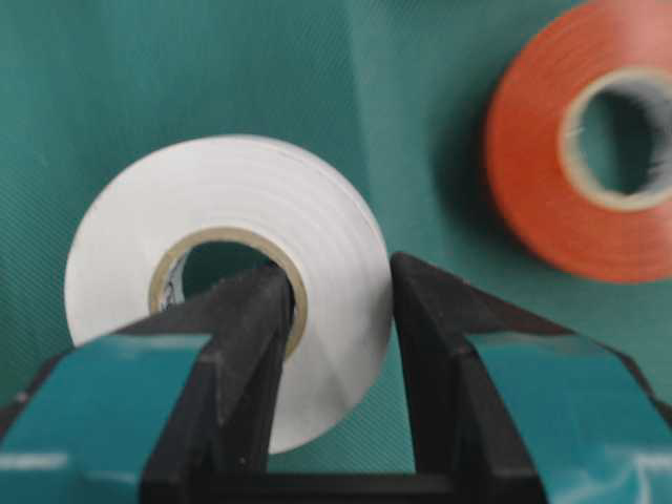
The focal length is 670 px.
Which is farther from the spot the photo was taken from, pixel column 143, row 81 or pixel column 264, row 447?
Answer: Pixel column 143, row 81.
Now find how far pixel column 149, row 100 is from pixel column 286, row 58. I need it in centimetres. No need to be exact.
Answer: ~4 centimeters.
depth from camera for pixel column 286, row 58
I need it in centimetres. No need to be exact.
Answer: ~19 centimeters.
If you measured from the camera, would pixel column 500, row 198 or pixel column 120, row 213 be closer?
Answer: Pixel column 120, row 213.
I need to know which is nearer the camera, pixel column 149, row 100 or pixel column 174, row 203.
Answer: Pixel column 174, row 203.
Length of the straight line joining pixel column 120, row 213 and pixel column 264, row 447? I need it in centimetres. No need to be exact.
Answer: ~5 centimeters.
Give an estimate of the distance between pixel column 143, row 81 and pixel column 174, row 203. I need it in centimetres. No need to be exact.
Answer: ~8 centimeters.
